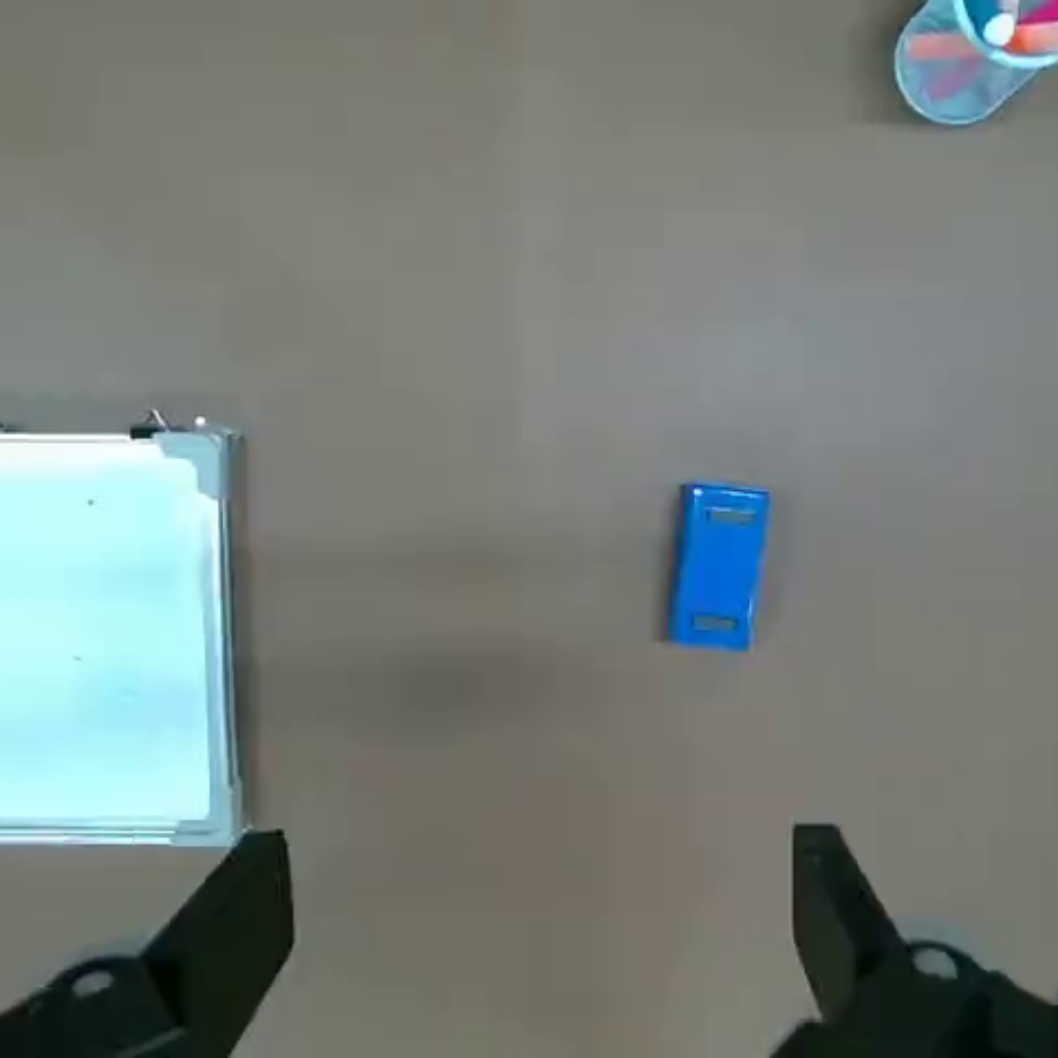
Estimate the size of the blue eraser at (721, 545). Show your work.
True size ≈ 10.8 cm
Edges: (711, 646), (727, 486)
Size in the image = √((727 − 711)² + (646 − 486)²) = 161 px
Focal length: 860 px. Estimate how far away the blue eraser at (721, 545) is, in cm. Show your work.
Distance from the camera = focal length × true size / size in the image = 860 × 10.8 / 161 = 57.7 cm
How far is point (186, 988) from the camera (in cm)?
10.6
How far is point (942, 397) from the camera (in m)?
0.587
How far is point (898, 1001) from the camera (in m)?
0.090
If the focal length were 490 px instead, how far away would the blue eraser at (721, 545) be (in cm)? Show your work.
Distance from the camera = focal length × true size / size in the image = 490 × 10.8 / 161 = 32.9 cm
